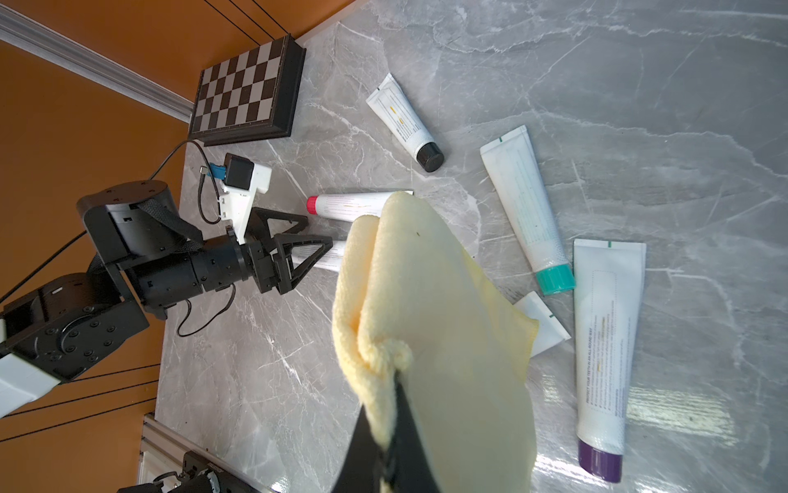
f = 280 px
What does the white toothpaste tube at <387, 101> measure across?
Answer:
0.036 m
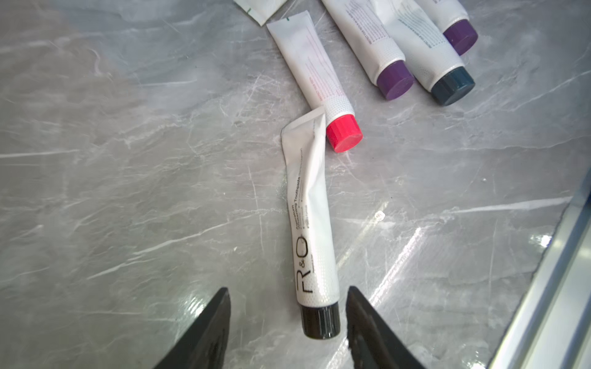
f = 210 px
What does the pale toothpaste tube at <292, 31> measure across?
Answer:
0.035 m
